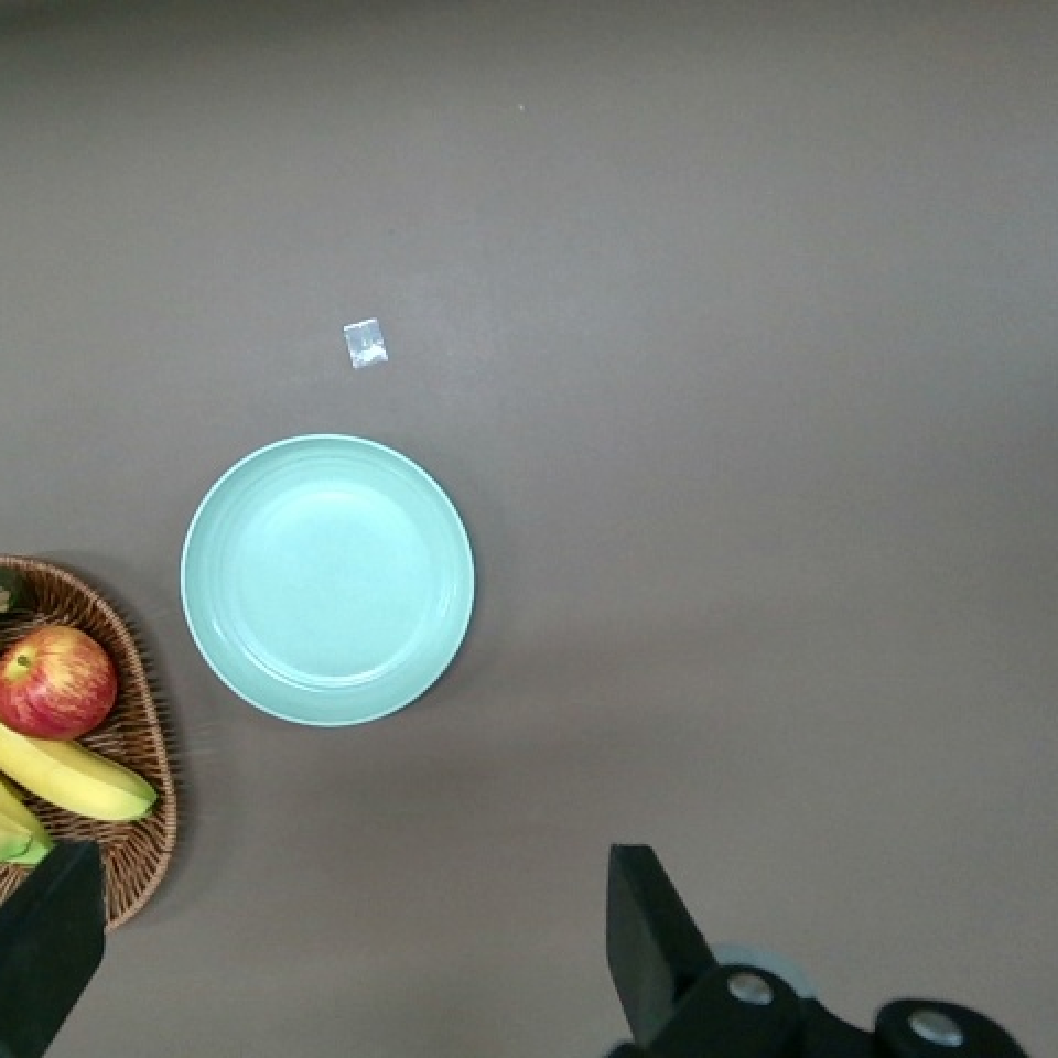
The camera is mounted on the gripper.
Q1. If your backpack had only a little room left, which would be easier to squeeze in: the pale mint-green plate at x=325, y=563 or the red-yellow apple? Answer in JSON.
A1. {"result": "the red-yellow apple"}

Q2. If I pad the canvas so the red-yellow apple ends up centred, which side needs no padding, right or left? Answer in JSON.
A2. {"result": "right"}

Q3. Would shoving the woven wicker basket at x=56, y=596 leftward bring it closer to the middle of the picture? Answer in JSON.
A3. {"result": "no"}

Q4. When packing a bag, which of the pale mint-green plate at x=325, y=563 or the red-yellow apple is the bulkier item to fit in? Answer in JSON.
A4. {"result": "the pale mint-green plate"}

